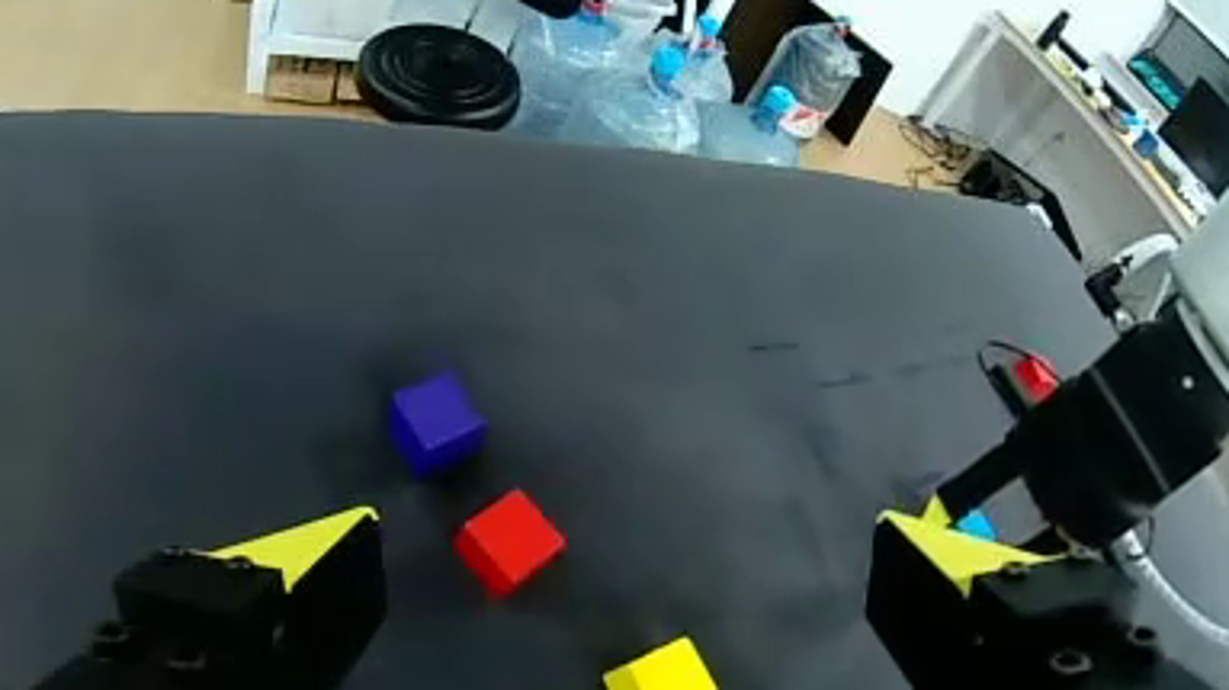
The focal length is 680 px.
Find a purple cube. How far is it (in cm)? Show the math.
Pixel: (434, 418)
Endpoints: (418, 387), (454, 459)
Apparent size = sqrt((454 - 418)^2 + (459 - 387)^2) = 80 px
Real size ≈ 3.4 cm
Depth = focal length * real size / apparent size = 680 * 3.4 / 80 = 28.9 cm
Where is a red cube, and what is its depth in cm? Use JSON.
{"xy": [511, 540], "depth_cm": 24.8}
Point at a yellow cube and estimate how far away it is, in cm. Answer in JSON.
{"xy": [662, 685], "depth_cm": 22.8}
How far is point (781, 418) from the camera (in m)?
0.386
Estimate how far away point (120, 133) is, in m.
0.318
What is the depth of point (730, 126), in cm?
139.7
